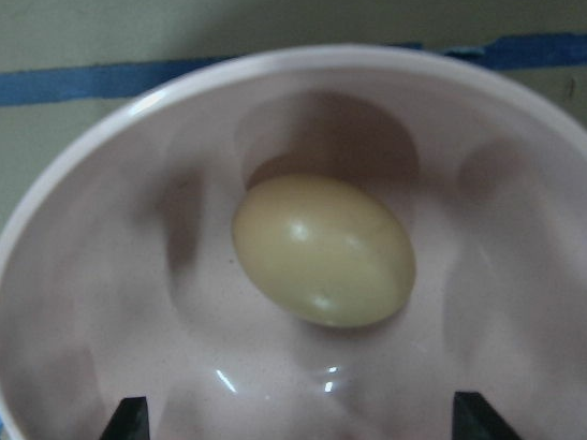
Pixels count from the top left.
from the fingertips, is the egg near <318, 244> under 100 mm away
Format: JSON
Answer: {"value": true}
